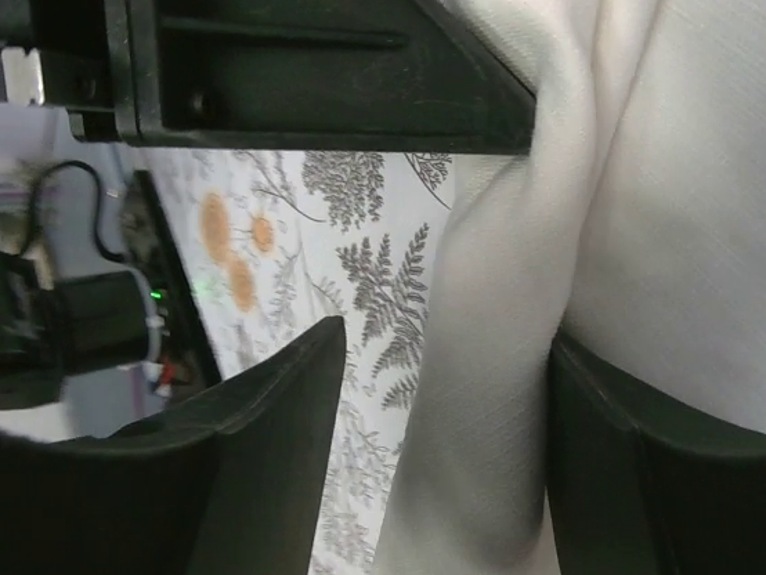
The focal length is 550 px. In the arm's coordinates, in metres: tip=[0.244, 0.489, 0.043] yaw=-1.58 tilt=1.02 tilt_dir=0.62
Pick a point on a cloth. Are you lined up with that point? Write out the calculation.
Cloth: pixel (687, 214)
Going straight down, the gripper lands at: (490, 315)
Gap right in the image ≈ 0.058 m
Gap up in the image ≈ 0.033 m
Image right, in the arm's axes = (cos(yaw), sin(yaw)) = (cos(-1.58), sin(-1.58)) = (-0.009, -1.000)
Image up, in the arm's axes = (-sin(yaw), cos(yaw)) = (1.000, -0.009)
Move = gap right · image right + gap up · image up = 0.058 · (-0.009, -1.000) + 0.033 · (1.000, -0.009) = (0.032, -0.058) m
Goal = tip + move = (0.244, 0.489) + (0.032, -0.058) = (0.276, 0.431) m
Length of the move = √(0.032² + (-0.058)²) = 0.066 m
Lined up (within 0.02 m)? 0.066 ≥ 0.02, so no
